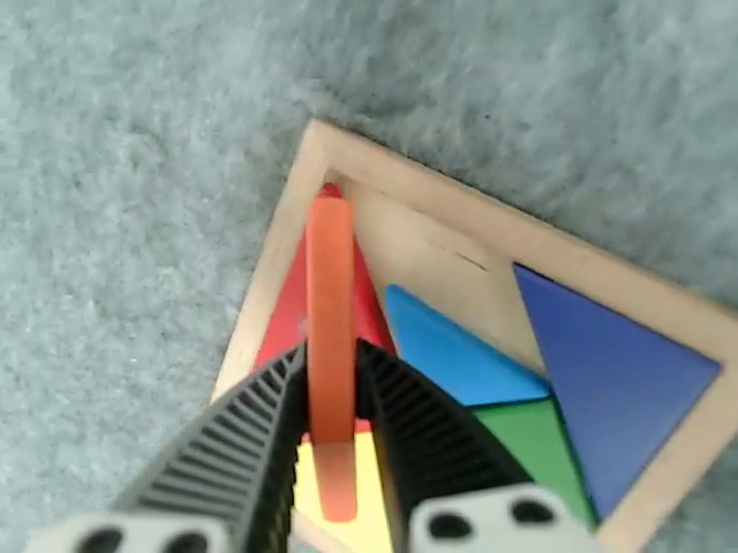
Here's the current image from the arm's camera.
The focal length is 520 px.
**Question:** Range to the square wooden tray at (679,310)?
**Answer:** 11.5 cm.

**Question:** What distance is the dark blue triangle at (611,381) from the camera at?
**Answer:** 12.4 cm.

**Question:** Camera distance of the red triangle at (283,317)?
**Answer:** 15.4 cm.

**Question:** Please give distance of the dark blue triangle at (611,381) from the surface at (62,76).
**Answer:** 18.3 cm.

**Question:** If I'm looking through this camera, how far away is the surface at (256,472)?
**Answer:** 8.5 cm.

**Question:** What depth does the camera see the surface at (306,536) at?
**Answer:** 16.9 cm.

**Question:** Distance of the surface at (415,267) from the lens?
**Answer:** 14.0 cm.

